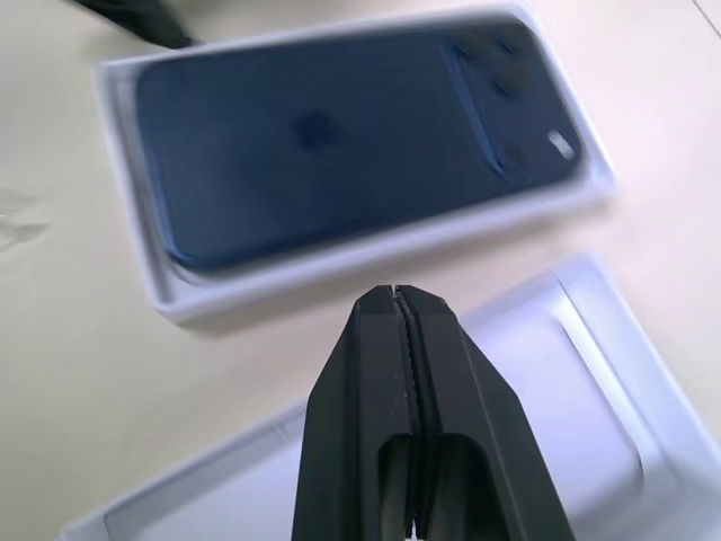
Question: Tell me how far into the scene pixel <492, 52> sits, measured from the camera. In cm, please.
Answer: Maybe 17.6 cm.

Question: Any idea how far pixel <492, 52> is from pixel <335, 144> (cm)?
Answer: approx 7.9 cm

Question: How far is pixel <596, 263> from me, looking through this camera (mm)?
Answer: It's about 171 mm away.

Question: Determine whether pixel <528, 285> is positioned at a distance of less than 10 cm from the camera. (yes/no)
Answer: no

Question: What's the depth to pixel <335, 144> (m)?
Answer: 0.154 m from the camera.

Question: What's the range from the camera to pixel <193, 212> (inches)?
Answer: Maybe 5.6 in.

